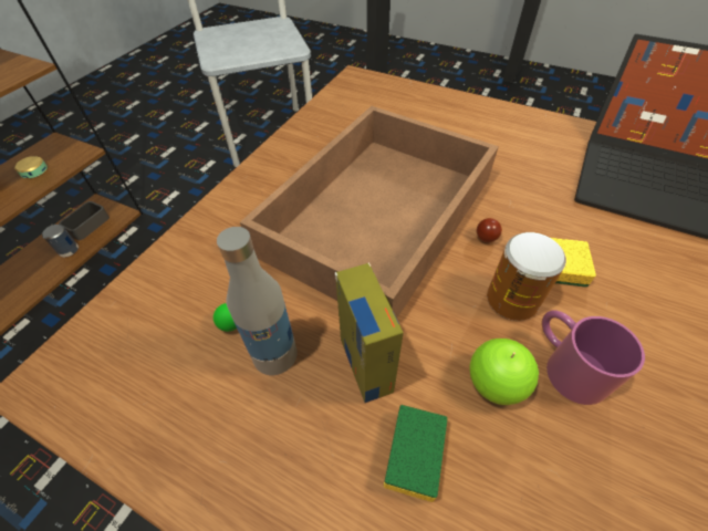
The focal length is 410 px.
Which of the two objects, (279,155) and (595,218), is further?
(279,155)

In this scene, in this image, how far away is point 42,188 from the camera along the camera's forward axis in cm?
135.7

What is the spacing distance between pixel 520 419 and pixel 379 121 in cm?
58.4

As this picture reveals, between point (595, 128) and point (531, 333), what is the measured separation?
51.7 centimetres

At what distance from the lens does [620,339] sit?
49.0cm

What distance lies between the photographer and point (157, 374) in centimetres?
53.7

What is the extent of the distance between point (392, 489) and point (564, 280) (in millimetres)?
389

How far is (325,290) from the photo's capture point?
60.3 cm

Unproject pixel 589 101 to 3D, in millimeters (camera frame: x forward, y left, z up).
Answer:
(2255, -1297, 906)

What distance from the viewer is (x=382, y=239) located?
679 millimetres

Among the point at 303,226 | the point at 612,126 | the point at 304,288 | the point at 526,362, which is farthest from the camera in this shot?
the point at 612,126

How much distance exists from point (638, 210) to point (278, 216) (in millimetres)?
612

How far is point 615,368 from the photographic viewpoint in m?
0.506

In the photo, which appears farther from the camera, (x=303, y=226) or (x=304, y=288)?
(x=303, y=226)

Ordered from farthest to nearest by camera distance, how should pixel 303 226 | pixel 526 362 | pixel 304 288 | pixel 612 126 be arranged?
pixel 612 126
pixel 303 226
pixel 304 288
pixel 526 362

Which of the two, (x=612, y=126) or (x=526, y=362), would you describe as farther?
(x=612, y=126)

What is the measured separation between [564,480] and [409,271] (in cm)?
29.4

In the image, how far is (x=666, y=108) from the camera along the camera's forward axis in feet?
2.547

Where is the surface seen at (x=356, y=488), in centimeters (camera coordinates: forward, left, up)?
(45.0, -0.3, -24.5)

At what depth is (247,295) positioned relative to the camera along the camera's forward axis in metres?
0.411

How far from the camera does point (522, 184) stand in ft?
2.513

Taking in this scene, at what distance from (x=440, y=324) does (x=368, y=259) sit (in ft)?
0.508

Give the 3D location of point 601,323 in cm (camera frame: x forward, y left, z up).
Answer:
(49.3, -29.8, -7.0)
